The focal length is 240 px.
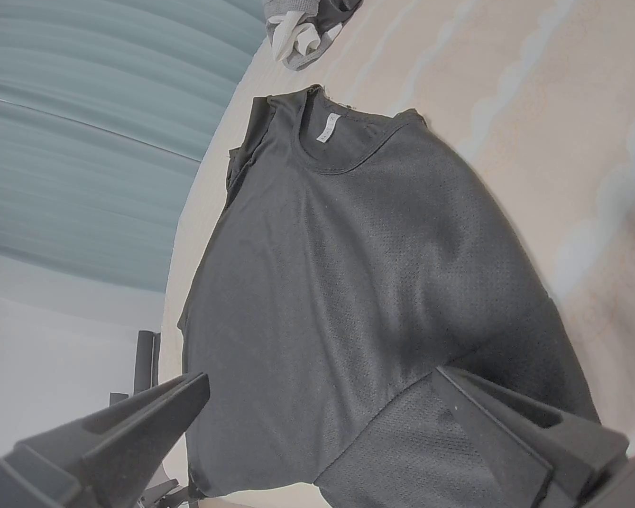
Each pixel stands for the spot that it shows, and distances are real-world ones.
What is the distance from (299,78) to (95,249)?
96.04 inches

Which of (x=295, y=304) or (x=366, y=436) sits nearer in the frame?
(x=366, y=436)

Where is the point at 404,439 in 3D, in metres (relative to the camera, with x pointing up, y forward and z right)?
(-0.089, 0.097, 0.042)

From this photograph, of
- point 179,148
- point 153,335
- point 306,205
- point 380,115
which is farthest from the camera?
point 153,335

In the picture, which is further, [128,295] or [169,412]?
[128,295]

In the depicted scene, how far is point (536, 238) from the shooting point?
0.082 metres

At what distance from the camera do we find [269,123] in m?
0.373

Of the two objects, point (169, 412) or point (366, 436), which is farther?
point (366, 436)

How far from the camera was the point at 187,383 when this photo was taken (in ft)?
0.250

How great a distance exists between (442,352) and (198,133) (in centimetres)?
176.9

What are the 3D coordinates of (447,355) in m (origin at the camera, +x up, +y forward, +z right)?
(-0.044, 0.095, 0.057)

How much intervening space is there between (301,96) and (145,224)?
206.3cm

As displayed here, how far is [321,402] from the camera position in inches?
5.99

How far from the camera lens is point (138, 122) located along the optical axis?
1.223 metres

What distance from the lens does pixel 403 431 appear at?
9.9 centimetres

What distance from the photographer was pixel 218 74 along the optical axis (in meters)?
1.193

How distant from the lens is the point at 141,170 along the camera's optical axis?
1459mm

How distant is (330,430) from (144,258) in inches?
99.19

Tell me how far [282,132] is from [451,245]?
26.1 cm

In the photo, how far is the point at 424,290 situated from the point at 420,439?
0.071 m

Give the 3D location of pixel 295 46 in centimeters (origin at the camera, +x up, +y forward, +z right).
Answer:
(32.1, 30.8, -3.3)

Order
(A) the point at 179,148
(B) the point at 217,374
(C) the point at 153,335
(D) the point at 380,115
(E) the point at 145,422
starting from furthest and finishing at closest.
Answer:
(C) the point at 153,335 → (A) the point at 179,148 → (B) the point at 217,374 → (D) the point at 380,115 → (E) the point at 145,422

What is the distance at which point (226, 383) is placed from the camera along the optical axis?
0.934 ft
